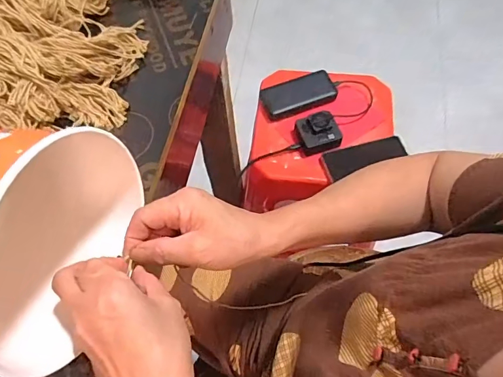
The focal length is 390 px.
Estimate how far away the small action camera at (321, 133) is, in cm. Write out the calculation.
Edges: (298, 143), (340, 129)
Actual size ≈ 8.8 cm
Apparent size = √((340 − 298)² + (143 − 129)²) = 44 px
Distance from the camera = focal length × actual size / apparent size = 390 × 8.8 / 44 = 78.0 cm
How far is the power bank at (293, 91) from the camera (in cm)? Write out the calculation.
Edges: (263, 107), (333, 83)
Actual size ≈ 15.6 cm
Apparent size = √((333 − 263)² + (107 − 83)²) = 74 px
Distance from the camera = focal length × actual size / apparent size = 390 × 15.6 / 74 = 82.2 cm
